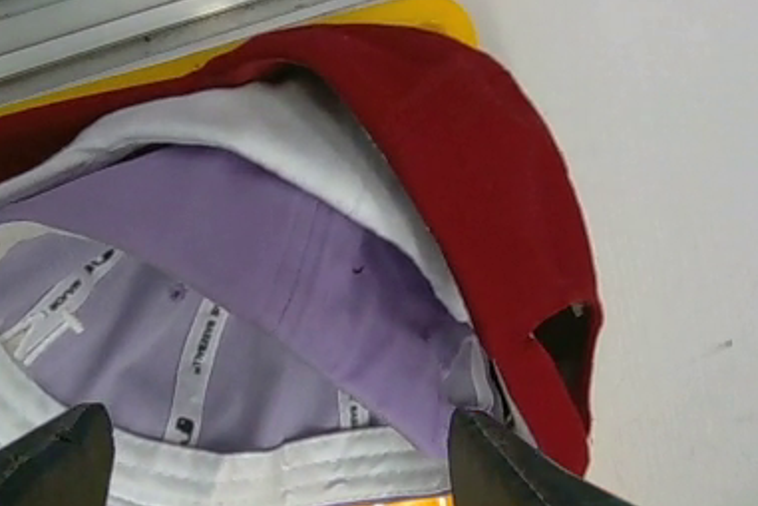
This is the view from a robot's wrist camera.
<question>Locate the red hat at x=472, y=152 first; is the purple hat at x=261, y=361 on its left or right side in the image?</question>
<answer>left</answer>
<question>What depth direction, closer to the camera or farther from it, takes the purple hat at x=261, y=361 to the red hat at x=472, y=152?</question>
<answer>closer</answer>
